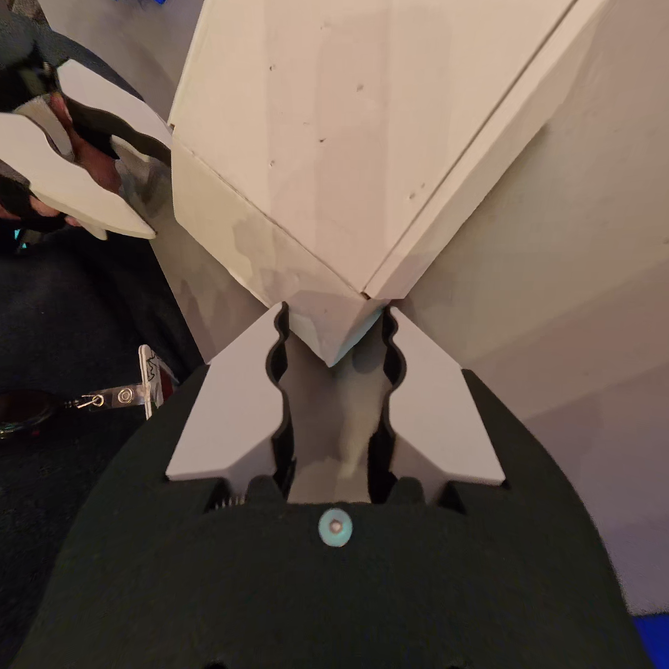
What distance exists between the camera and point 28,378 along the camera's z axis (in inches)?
7.08

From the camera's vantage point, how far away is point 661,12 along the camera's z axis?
4.26 inches

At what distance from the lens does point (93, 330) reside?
0.704 ft

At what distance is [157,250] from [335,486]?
0.24 meters

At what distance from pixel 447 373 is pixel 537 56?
9.1cm

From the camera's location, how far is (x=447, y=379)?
87mm

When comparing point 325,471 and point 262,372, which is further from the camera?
point 325,471

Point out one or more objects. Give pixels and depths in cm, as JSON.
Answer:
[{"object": "box", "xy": [325, 127], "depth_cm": 10.9}, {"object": "hanging badge clip", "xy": [123, 396], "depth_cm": 19.0}]

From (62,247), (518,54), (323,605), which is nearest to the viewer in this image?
(323,605)

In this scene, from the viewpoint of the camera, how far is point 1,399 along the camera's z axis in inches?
6.37

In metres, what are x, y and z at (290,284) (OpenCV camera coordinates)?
(-0.022, -0.025, 0.139)

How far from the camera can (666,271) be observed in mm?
111

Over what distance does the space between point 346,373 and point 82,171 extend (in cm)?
18.7

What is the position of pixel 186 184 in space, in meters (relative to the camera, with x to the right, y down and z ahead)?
(-0.087, -0.088, 0.164)

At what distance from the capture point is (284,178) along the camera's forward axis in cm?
12.3

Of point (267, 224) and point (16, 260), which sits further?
point (16, 260)

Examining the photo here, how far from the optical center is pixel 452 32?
85 millimetres

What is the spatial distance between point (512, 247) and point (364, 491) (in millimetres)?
158
